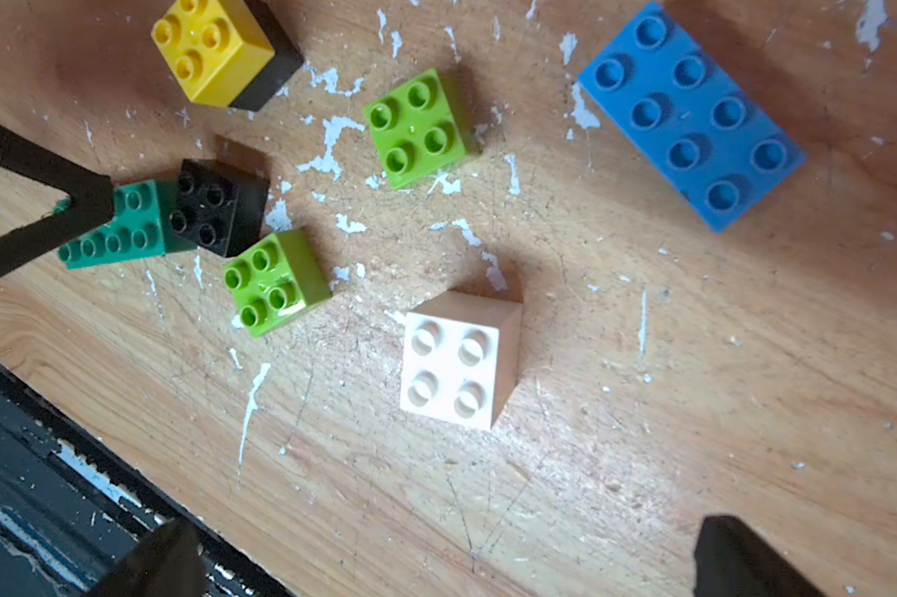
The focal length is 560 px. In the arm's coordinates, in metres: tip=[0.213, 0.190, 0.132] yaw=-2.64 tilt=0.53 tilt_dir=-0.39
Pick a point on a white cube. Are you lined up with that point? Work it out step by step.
White cube: at (460, 335)
Going straight down, the gripper lands at: (563, 359)
Offset right in the picture ≈ -0.027 m
Offset up in the picture ≈ 0.015 m
Picture right, in the arm's axes = (cos(yaw), sin(yaw)) = (cos(-2.64), sin(-2.64)) = (-0.877, -0.481)
Picture up, in the arm's axes = (-sin(yaw), cos(yaw)) = (0.481, -0.877)
Move = offset right · picture right + offset up · picture up = -0.027 · (-0.877, -0.481) + 0.015 · (0.481, -0.877) = (0.031, 0.000) m
New position = tip + move = (0.213, 0.190) + (0.031, 0.000) = (0.244, 0.190) m
Distance to move = √(0.031² + 0.000²) = 0.031 m
Lined up (within 0.02 m)? 0.031 ≥ 0.02, so no
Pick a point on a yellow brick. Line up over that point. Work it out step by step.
Yellow brick: at (211, 42)
Going straight down, the gripper lands at: (563, 359)
Offset right in the picture ≈ -0.124 m
Offset up in the picture ≈ 0.109 m
Picture right, in the arm's axes = (cos(yaw), sin(yaw)) = (cos(-2.64), sin(-2.64)) = (-0.877, -0.481)
Picture up, in the arm's axes = (-sin(yaw), cos(yaw)) = (0.481, -0.877)
Move = offset right · picture right + offset up · picture up = -0.124 · (-0.877, -0.481) + 0.109 · (0.481, -0.877) = (0.161, -0.036) m
New position = tip + move = (0.213, 0.190) + (0.161, -0.036) = (0.374, 0.154) m
Distance to move = √(0.161² + (-0.036)²) = 0.165 m
Lined up already (within 0.02 m)? 0.165 ≥ 0.02, so no
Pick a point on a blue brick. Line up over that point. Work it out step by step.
Blue brick: at (676, 104)
Going straight down, the gripper lands at: (563, 359)
Offset right in the picture ≈ 0.036 m
Offset up in the picture ≈ 0.083 m
Picture right, in the arm's axes = (cos(yaw), sin(yaw)) = (cos(-2.64), sin(-2.64)) = (-0.877, -0.481)
Picture up, in the arm's axes = (-sin(yaw), cos(yaw)) = (0.481, -0.877)
Move = offset right · picture right + offset up · picture up = 0.036 · (-0.877, -0.481) + 0.083 · (0.481, -0.877) = (0.008, -0.090) m
New position = tip + move = (0.213, 0.190) + (0.008, -0.090) = (0.221, 0.100) m
Distance to move = √(0.008² + (-0.090)²) = 0.090 m
Lined up already (within 0.02 m)? 0.090 ≥ 0.02, so no
